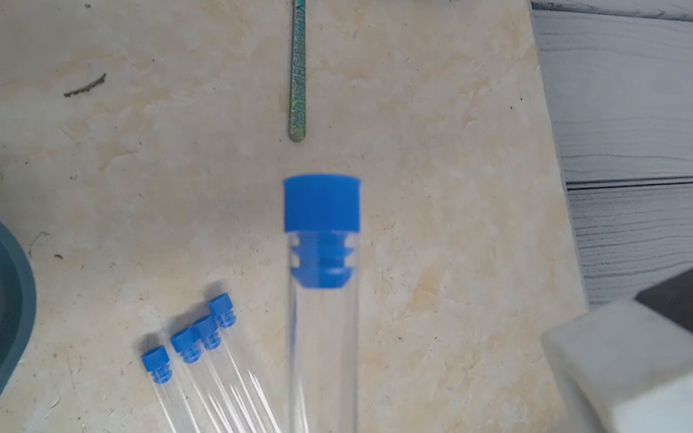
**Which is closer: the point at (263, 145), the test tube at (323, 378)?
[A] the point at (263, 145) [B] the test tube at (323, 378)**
[B]

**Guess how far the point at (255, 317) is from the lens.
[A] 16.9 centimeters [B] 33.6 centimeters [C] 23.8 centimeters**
[B]

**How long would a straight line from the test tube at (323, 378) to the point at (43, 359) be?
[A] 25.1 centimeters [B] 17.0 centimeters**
[A]

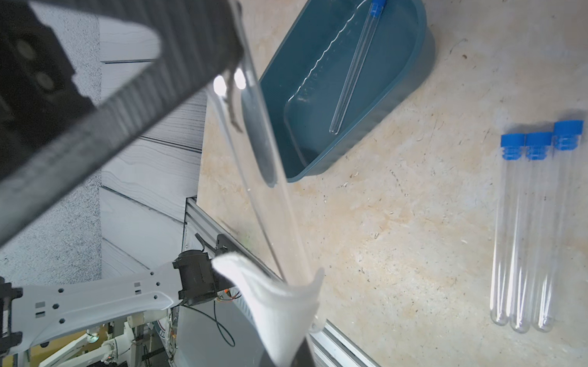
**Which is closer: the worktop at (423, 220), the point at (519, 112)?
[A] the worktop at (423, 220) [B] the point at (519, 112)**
[B]

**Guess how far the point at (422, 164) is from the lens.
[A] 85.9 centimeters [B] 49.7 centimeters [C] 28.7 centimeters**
[C]

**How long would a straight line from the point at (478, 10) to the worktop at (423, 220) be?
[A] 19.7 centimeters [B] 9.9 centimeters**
[A]

